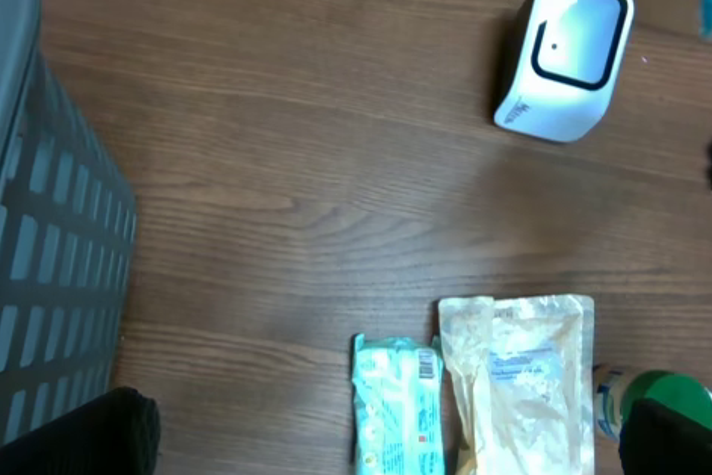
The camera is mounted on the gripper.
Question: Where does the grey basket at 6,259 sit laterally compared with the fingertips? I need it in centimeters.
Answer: 14.0 left

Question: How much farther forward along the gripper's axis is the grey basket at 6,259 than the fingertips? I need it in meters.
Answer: 0.088

